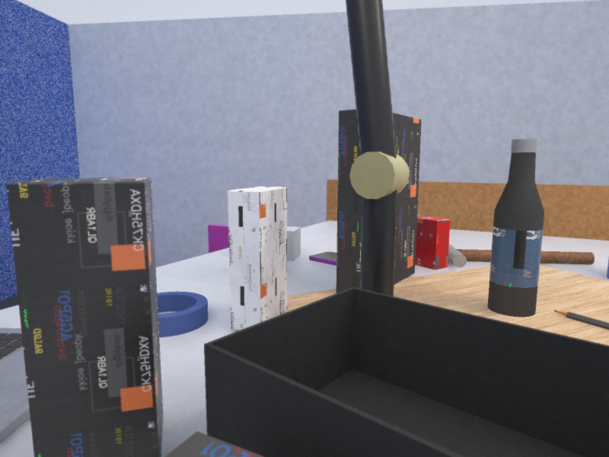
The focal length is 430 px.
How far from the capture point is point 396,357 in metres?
0.377

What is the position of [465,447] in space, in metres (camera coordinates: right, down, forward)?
(0.113, 0.153, 0.298)

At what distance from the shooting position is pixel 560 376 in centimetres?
29.3

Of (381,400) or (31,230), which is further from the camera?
(381,400)

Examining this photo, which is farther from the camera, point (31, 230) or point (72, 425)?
point (72, 425)

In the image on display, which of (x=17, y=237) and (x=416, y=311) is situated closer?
(x=17, y=237)

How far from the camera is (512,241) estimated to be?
55.0 centimetres

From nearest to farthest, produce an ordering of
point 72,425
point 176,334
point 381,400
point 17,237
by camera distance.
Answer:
point 17,237 → point 72,425 → point 381,400 → point 176,334

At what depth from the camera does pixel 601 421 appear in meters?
0.280

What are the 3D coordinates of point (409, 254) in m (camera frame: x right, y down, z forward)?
(0.187, 0.046, 0.752)

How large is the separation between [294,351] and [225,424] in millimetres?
87

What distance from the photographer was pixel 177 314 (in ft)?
1.654

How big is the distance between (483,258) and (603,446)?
0.619 meters

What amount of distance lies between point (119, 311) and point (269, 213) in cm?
27.3

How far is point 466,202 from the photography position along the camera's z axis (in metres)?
1.292

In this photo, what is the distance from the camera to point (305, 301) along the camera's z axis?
2.042ft

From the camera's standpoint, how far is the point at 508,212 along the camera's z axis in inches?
21.64

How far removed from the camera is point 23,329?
23.9 cm

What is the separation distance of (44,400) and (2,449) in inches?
3.97

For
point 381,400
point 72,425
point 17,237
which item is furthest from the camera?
point 381,400

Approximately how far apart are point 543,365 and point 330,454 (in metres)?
0.178

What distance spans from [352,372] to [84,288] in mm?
257

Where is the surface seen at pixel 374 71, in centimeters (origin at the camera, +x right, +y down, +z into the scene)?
(7.8, -17.5, 47.4)
